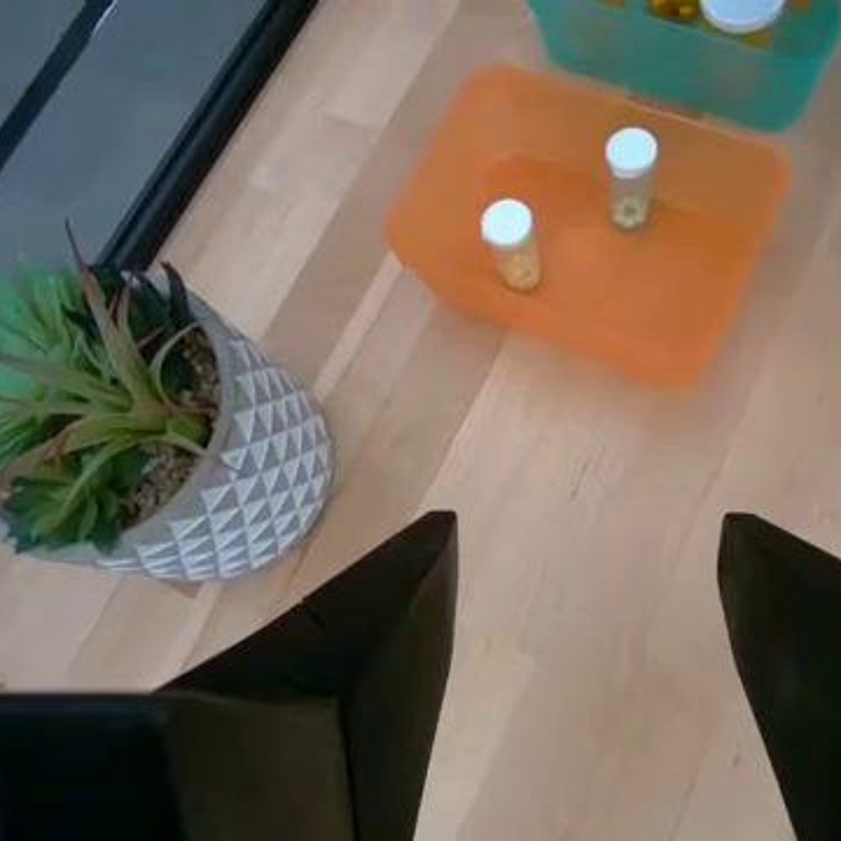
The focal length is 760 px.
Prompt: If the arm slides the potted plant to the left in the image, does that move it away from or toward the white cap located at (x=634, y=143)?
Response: away from

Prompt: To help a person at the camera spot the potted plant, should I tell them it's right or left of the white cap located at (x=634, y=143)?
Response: left

